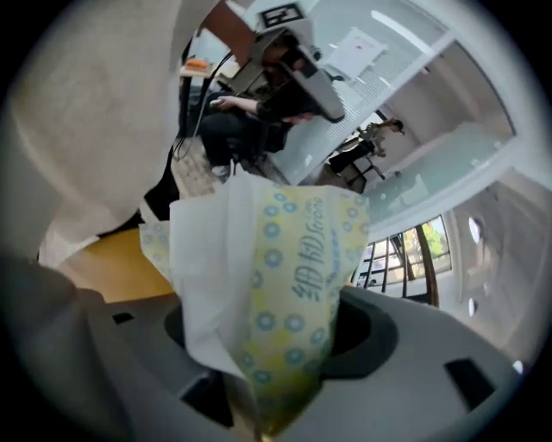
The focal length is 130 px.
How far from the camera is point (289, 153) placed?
1.45 meters

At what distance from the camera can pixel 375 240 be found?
1234 mm

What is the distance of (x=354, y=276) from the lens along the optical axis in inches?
48.90

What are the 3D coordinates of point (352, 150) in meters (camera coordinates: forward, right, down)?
(2.159, 1.527, -1.372)

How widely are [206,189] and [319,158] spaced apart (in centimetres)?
121.3

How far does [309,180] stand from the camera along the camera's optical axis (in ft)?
6.13

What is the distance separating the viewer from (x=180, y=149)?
3.844 ft

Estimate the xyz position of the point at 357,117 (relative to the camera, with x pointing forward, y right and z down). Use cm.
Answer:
(81.5, 69.7, -86.3)

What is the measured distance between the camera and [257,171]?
4.768 ft

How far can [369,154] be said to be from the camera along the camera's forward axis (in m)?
2.07

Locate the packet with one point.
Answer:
[277,277]

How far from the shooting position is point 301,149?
1.36 metres

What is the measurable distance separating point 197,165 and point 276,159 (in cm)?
94.3

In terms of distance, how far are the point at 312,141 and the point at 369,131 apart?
5.349ft
